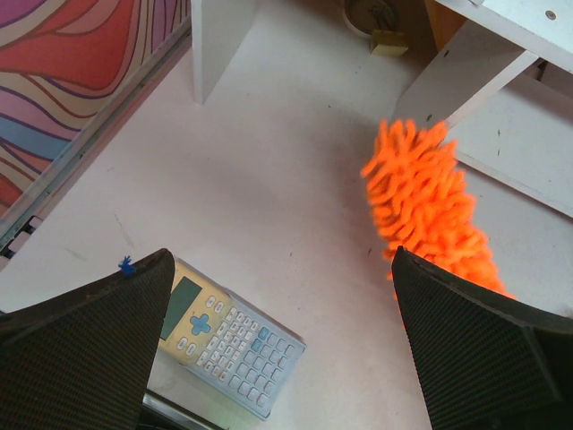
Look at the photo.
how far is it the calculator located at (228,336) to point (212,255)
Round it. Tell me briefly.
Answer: Around 9 centimetres, point to point.
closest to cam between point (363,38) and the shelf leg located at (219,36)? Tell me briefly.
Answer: The shelf leg located at (219,36) is in front.
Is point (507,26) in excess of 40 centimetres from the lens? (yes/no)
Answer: No.
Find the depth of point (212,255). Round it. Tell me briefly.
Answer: 38 centimetres from the camera.
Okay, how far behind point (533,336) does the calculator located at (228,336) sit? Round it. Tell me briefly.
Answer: My estimate is 28 centimetres.
